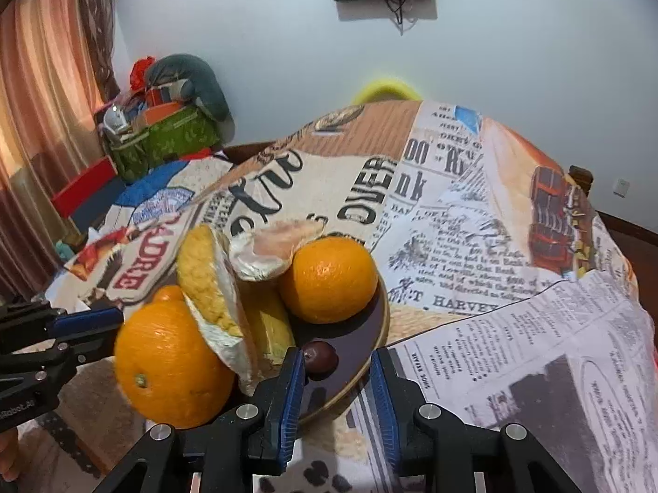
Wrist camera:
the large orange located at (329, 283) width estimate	5.8 centimetres.
